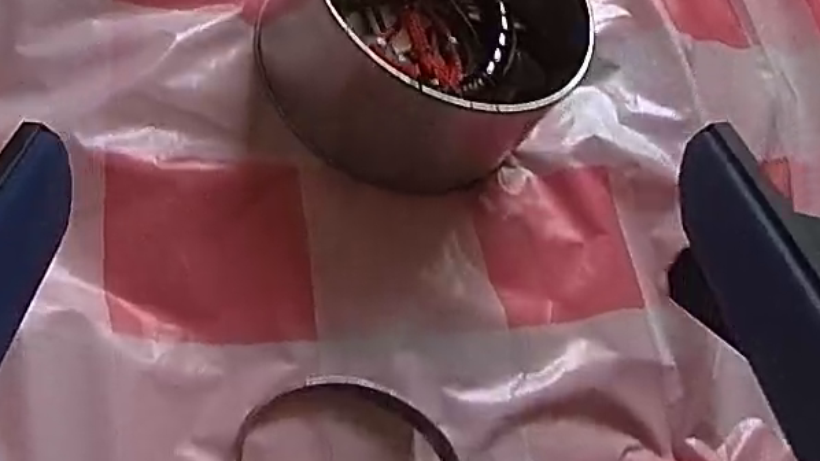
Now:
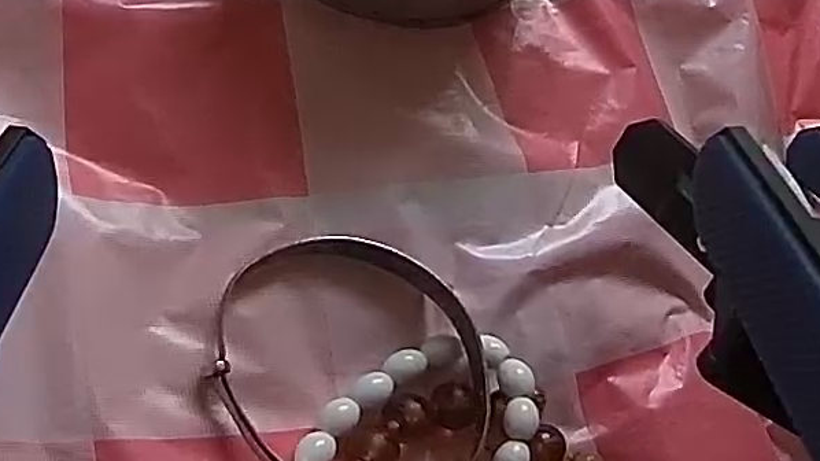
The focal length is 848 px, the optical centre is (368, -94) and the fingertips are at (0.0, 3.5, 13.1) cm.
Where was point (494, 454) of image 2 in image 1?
out of view
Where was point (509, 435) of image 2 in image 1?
out of view
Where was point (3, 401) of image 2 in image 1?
out of view
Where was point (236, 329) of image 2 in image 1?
[253, 455]
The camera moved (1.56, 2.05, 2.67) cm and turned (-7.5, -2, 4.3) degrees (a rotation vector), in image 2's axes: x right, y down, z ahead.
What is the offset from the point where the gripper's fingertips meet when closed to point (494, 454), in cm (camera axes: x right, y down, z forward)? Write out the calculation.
Same point in image 1: out of view, so can't triangulate
Depth by eye ≈ 15.1 cm
Right of the camera ≈ 2.7 cm
Down from the camera ≈ 11.6 cm
Offset = (right, down, depth) - fingertips = (2.7, 11.6, 15.1) - (0.0, 3.5, 13.1) = (2.7, 8.1, 2.0) cm
Would the fingertips close on that exact spot? no
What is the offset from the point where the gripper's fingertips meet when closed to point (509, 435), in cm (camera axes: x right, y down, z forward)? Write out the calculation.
Same point in image 1: out of view, so can't triangulate
Depth by eye ≈ 15.4 cm
Right of the camera ≈ 3.0 cm
Down from the camera ≈ 11.3 cm
Offset = (right, down, depth) - fingertips = (3.0, 11.3, 15.4) - (0.0, 3.5, 13.1) = (3.0, 7.8, 2.3) cm
Would the fingertips close on that exact spot? no
